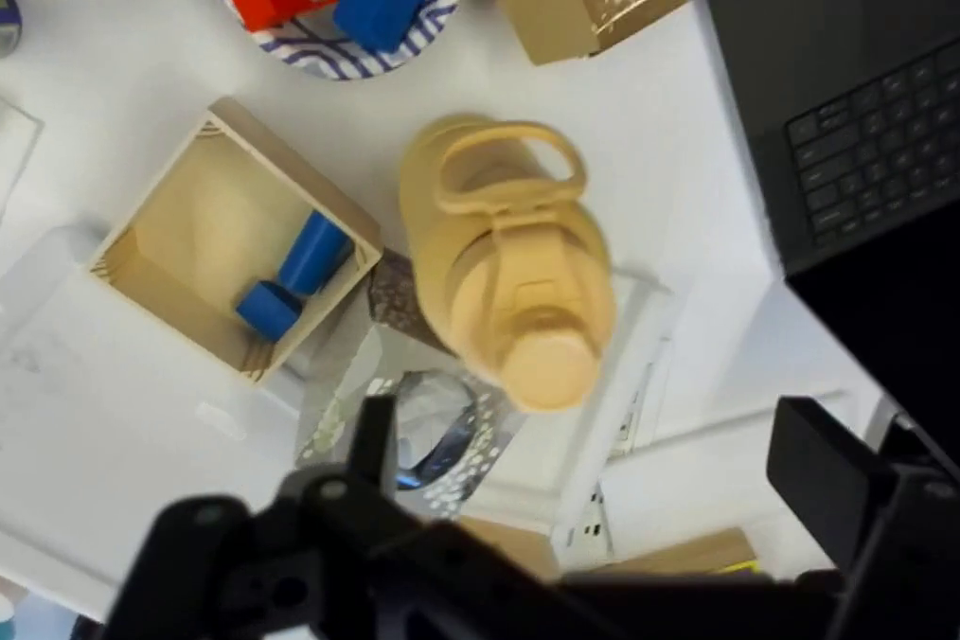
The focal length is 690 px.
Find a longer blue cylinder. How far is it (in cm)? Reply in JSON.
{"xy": [314, 255], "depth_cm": 47.6}
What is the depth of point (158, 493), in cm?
57.6
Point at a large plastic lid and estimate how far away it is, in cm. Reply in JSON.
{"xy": [105, 406], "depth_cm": 53.8}
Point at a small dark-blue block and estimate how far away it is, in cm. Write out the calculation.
Location: (268, 309)
Edge pixels: (248, 290), (290, 327)
Size in pixels = √((290 − 248)² + (327 − 290)²) = 56 px
Physical size ≈ 3.9 cm
Depth = focal length × physical size / size in pixels = 690 × 3.9 / 56 = 48.1 cm
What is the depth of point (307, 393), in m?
0.528
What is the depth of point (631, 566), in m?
0.705
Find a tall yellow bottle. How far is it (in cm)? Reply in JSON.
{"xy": [503, 255], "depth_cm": 28.5}
